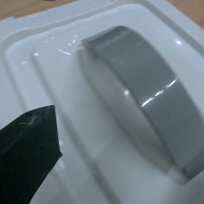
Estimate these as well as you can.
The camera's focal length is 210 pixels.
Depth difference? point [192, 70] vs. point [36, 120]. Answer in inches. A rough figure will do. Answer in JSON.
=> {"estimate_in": 4}
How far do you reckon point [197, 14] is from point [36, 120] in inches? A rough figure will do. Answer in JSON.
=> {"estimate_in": 17}
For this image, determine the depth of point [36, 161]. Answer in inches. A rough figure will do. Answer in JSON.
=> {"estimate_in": 3}
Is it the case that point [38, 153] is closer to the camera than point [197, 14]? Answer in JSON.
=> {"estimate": true}
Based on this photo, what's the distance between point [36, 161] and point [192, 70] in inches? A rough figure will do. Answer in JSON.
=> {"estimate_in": 6}
